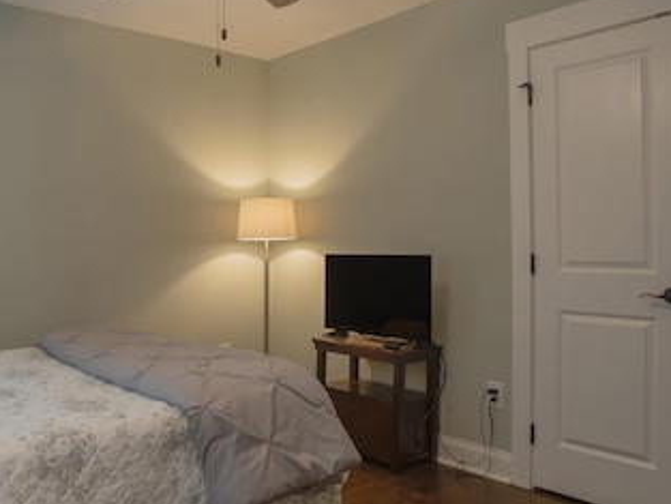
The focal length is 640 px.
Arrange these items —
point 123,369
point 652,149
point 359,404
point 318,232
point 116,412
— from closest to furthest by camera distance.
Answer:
point 116,412 → point 123,369 → point 652,149 → point 359,404 → point 318,232

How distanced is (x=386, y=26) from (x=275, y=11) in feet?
2.32

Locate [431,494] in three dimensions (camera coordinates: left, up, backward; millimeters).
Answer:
(-438, -1184, -3303)

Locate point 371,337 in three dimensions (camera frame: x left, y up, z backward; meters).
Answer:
(-0.18, -0.50, -3.89)

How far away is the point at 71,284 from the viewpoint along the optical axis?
3.68 metres

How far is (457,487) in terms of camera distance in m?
3.42

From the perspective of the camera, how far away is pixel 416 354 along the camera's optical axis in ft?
11.9

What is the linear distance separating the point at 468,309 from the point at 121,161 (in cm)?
228

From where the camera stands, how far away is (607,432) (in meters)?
3.28

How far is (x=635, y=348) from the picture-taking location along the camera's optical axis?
3220mm

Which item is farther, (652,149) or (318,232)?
(318,232)

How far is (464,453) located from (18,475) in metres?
2.65

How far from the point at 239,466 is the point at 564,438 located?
6.53 ft

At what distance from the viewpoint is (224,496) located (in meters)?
1.94

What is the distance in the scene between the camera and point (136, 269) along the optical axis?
13.2ft

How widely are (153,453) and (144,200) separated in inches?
97.7

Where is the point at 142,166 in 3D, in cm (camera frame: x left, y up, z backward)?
(129, 57, -406)

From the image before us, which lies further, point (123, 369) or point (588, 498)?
point (588, 498)

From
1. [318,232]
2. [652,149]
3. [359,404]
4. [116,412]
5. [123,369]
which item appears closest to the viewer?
[116,412]

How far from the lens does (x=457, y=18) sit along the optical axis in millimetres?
3742

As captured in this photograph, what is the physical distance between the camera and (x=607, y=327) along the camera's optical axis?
3.30m

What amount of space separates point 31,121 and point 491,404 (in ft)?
9.98

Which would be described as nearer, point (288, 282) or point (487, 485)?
point (487, 485)
